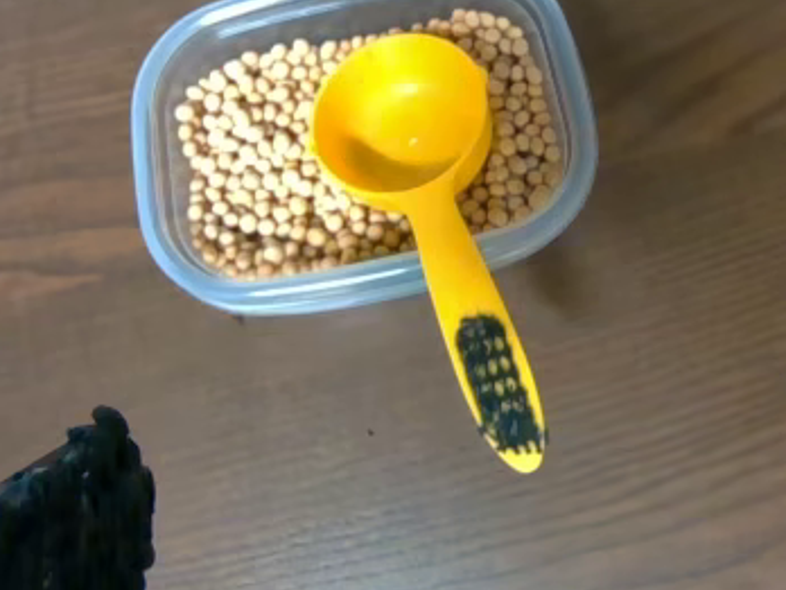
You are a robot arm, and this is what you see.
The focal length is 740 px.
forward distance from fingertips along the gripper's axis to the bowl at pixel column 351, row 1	21.3 cm.
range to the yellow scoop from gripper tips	20.4 cm.
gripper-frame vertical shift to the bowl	Up 2.3 cm.
